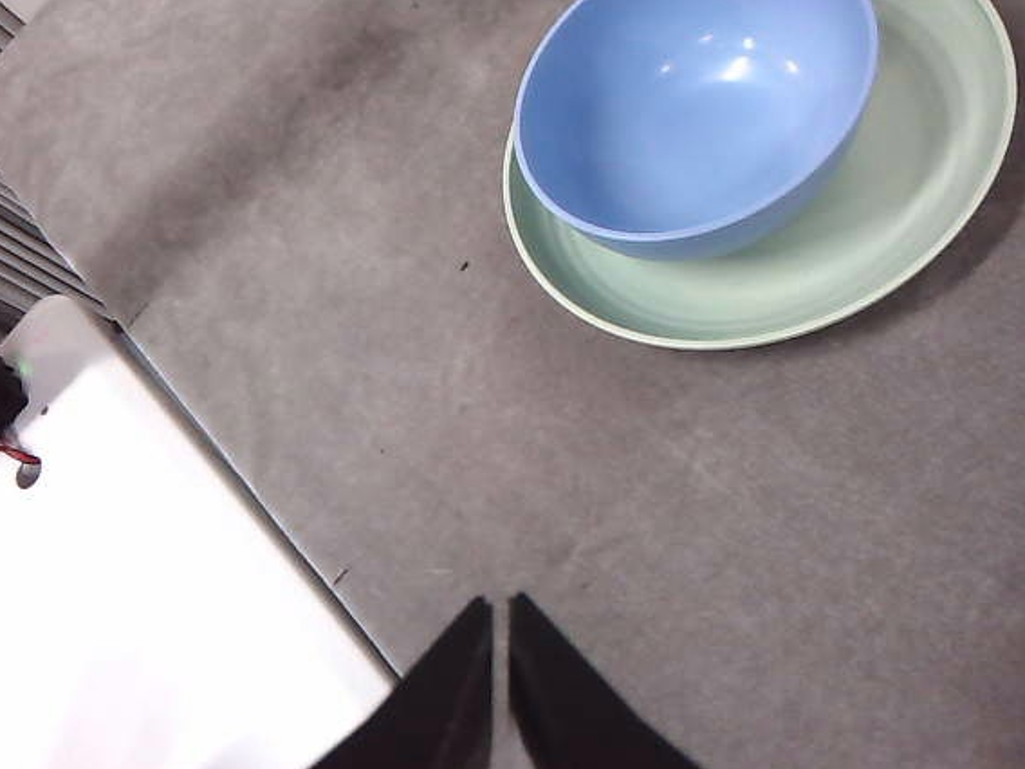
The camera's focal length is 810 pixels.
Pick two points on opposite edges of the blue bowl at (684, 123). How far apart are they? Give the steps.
Physical span ≈ 13.4 cm
Opposite edges: (517, 128), (854, 128)
Span in the image = 854 − 517 = 337 px
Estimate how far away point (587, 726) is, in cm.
8.4
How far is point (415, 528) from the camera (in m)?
0.359
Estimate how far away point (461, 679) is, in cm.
9.4
